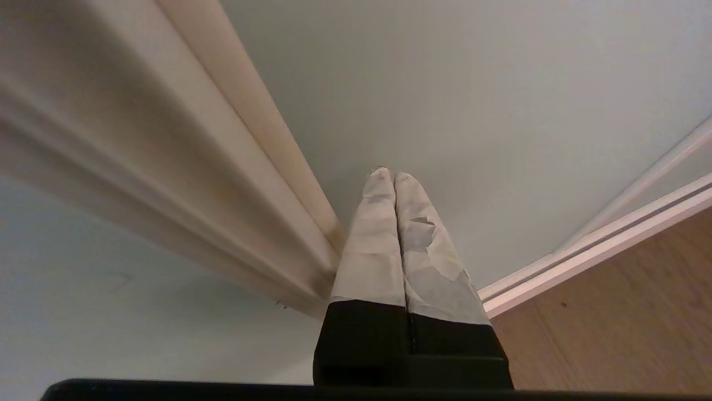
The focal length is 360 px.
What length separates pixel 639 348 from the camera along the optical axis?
0.724m

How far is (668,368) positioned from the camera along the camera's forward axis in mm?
700

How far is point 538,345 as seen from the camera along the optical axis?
758 millimetres

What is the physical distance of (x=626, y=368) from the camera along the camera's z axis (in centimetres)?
71.0

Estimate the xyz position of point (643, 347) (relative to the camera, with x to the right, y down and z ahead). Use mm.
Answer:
(584, 292, 723)

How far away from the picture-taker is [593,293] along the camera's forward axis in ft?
2.599

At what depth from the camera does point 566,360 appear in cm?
74.1

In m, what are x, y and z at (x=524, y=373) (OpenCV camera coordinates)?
(0.347, 0.351, 0.735)

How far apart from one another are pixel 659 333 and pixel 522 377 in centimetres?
29.9

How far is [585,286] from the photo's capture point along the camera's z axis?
80.2 cm

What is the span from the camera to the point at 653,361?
70.8 centimetres

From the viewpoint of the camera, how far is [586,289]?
79.7cm

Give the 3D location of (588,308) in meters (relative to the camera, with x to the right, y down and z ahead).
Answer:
(0.507, 0.228, 0.778)
